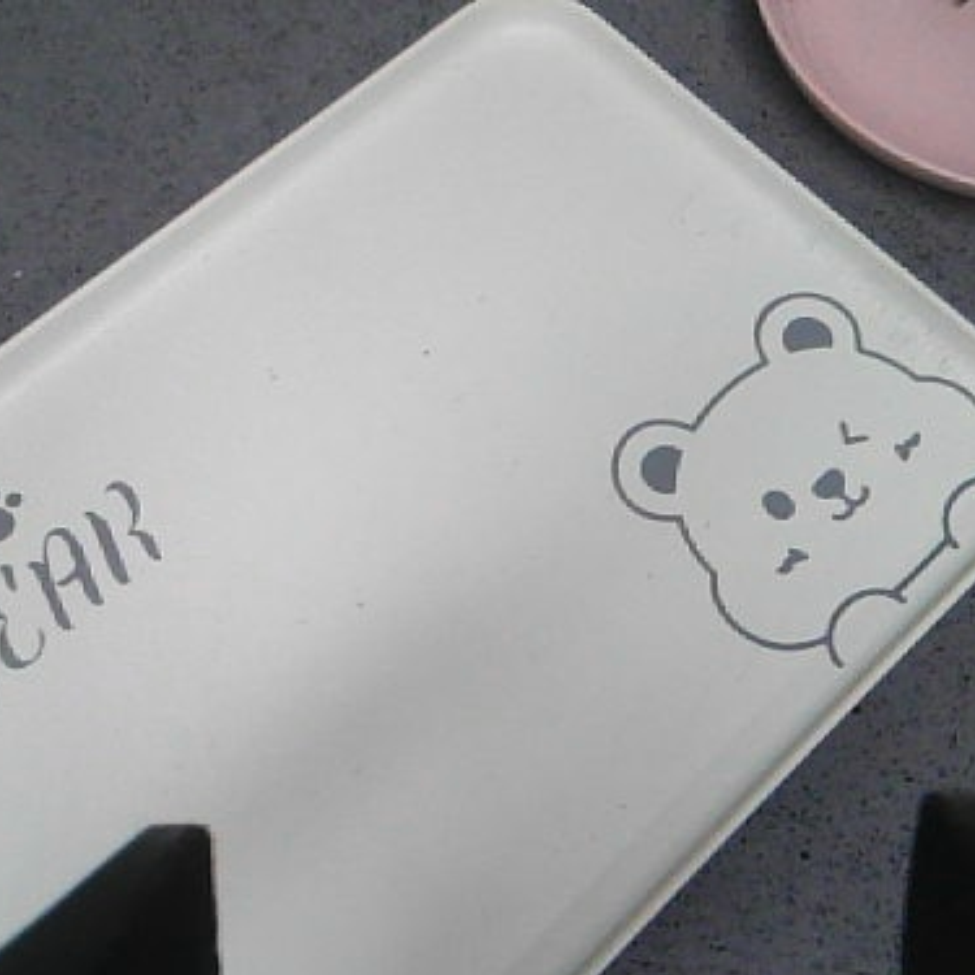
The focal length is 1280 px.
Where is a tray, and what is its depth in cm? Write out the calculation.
Position in the image: (461, 508)
Edge pixels: (46, 315), (661, 903)
Size in pixels = sqrt((661 - 46)^2 + (903 - 315)^2) = 851 px
True size ≈ 26.8 cm
Distance from the camera = focal length * true size / size in pixels = 1280 * 26.8 / 851 = 40.3 cm
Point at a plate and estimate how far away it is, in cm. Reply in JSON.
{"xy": [916, 79], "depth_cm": 46.6}
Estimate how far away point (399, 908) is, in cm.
36.4
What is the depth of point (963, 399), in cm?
42.6
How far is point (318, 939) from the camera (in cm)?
36.1
